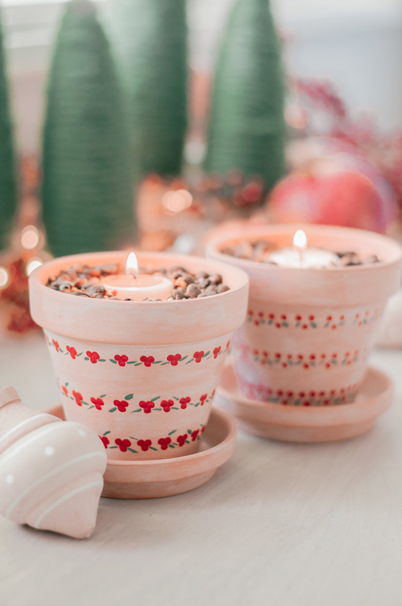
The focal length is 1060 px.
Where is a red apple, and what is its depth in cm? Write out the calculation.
Pixel: (328, 200)
Edges: (270, 195), (384, 204)
Apparent size = sqrt((384 - 270)^2 + (204 - 195)^2) = 114 px
Physical size ≈ 9.2 cm
Distance = focal length * physical size / apparent size = 1060 * 9.2 / 114 = 85.5 cm
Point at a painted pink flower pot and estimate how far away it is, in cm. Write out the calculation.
Pixel: (138, 356)
Edges: (31, 301), (213, 394)
Apparent size = sqrt((213 - 31)^2 + (394 - 301)^2) = 204 px
Physical size ≈ 9.9 cm
Distance = focal length * physical size / apparent size = 1060 * 9.9 / 204 = 51.4 cm
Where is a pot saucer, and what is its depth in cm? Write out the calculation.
Pixel: (171, 469)
Edges: (104, 483), (233, 445)
Apparent size = sqrt((233 - 104)^2 + (483 - 445)^2) = 134 px
Physical size ≈ 6.7 cm
Distance = focal length * physical size / apparent size = 1060 * 6.7 / 134 = 53.0 cm
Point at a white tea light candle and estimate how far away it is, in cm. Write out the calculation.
Pixel: (303, 254)
Edges: (271, 253), (338, 257)
Apparent size = sqrt((338 - 271)^2 + (257 - 253)^2) = 67 px
Physical size ≈ 3.9 cm
Distance = focal length * physical size / apparent size = 1060 * 3.9 / 67 = 61.7 cm
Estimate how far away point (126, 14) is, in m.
0.910
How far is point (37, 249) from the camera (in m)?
0.820
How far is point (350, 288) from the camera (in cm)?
56.9
